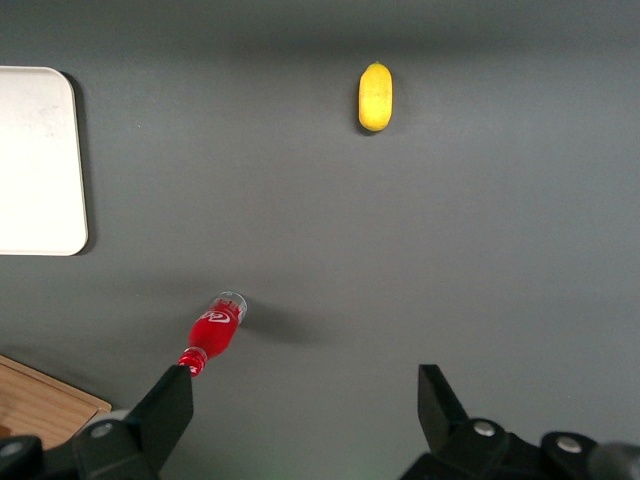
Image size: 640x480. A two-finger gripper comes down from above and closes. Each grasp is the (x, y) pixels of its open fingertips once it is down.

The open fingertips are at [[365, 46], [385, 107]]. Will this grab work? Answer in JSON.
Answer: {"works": false, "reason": "finger_hits_object"}

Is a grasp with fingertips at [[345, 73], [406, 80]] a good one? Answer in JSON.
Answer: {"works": true}

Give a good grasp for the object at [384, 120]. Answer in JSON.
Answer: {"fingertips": [[351, 97], [397, 99]]}

